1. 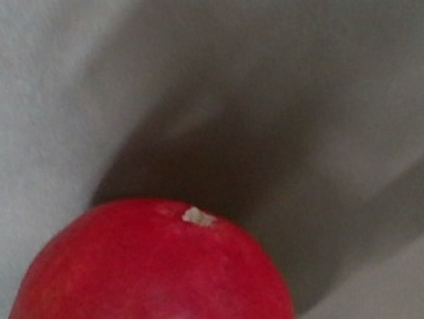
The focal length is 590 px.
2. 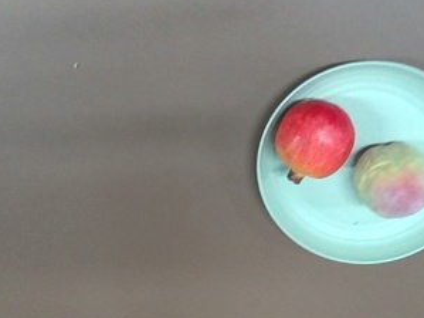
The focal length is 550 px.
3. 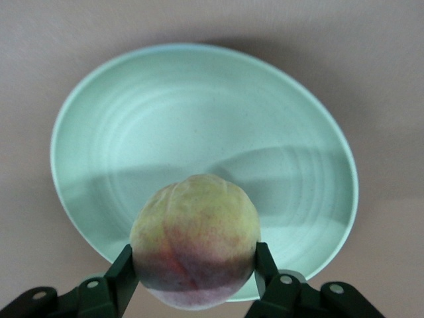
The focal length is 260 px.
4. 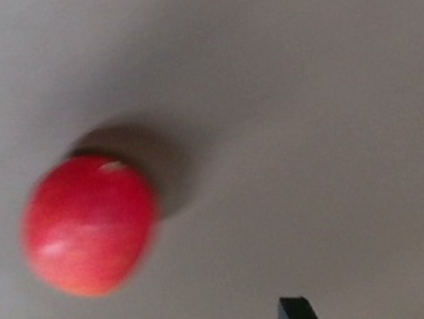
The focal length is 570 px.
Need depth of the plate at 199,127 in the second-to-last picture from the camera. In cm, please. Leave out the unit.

18.5

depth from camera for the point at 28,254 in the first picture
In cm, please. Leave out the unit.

18.8

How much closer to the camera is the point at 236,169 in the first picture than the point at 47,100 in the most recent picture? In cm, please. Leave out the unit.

15.1

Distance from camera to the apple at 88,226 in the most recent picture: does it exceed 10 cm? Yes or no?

yes

